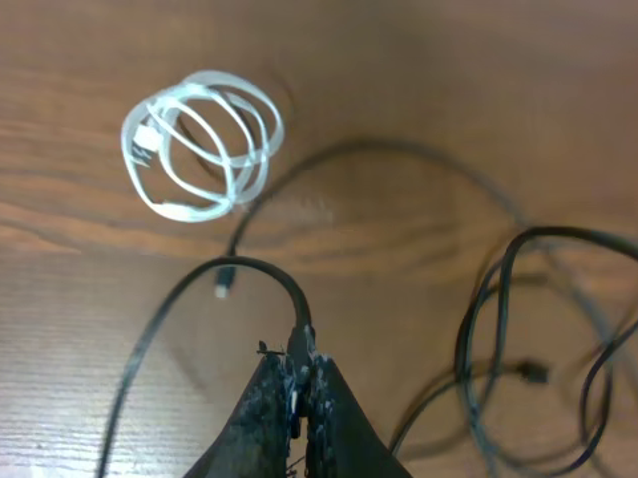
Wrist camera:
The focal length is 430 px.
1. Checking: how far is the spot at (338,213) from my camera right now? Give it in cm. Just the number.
33.9
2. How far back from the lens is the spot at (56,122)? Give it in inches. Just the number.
11.7
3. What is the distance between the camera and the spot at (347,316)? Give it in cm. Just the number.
33.2
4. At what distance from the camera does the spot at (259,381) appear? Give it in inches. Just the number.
3.2
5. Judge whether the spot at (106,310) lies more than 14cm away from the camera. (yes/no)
Yes.
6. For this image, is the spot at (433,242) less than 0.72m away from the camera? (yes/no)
Yes.
